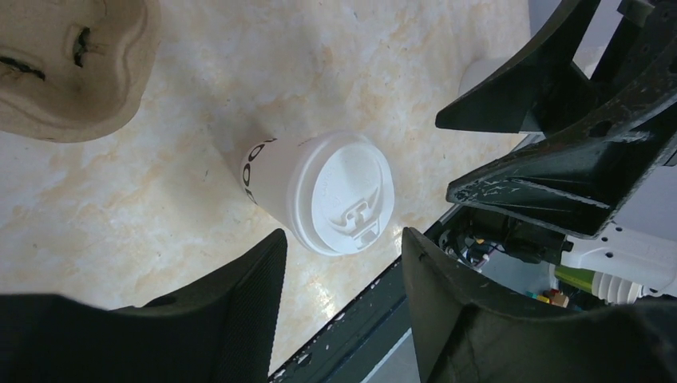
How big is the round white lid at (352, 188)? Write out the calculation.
Real span ~ 7.5 cm
Endpoints: (352, 143), (352, 253)
Apparent span = 253 - 143 = 110 px
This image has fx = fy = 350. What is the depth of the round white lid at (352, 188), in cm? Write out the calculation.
Depth = focal length * real span / apparent span = 350 * 7.5 / 110 = 23.9 cm
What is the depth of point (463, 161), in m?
0.535
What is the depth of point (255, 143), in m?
0.315
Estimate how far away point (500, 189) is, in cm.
19.0
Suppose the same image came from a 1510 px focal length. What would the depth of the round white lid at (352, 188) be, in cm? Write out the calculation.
Depth = focal length * real span / apparent span = 1510 * 7.5 / 110 = 103.0 cm
